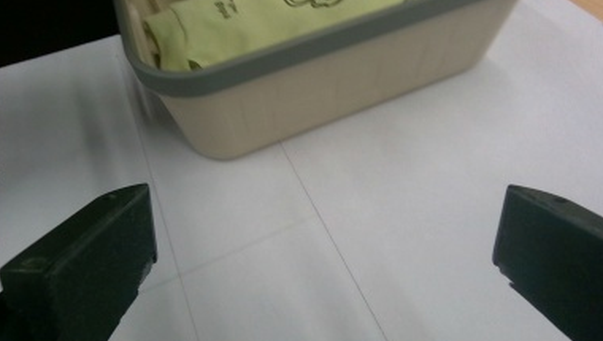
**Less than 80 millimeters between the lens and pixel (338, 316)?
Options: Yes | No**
No

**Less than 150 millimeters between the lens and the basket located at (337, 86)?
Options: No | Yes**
No

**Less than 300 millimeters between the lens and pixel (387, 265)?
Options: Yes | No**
Yes

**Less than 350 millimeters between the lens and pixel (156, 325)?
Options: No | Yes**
Yes

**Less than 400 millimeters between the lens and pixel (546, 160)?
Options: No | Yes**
Yes

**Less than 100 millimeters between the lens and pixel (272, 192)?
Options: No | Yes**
No

